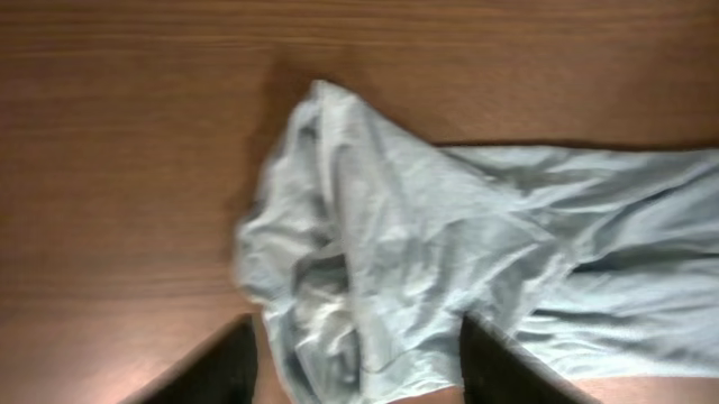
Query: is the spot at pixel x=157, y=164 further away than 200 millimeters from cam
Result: yes
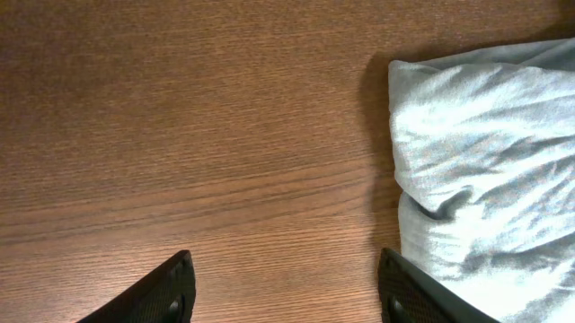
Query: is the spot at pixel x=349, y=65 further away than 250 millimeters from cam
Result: no
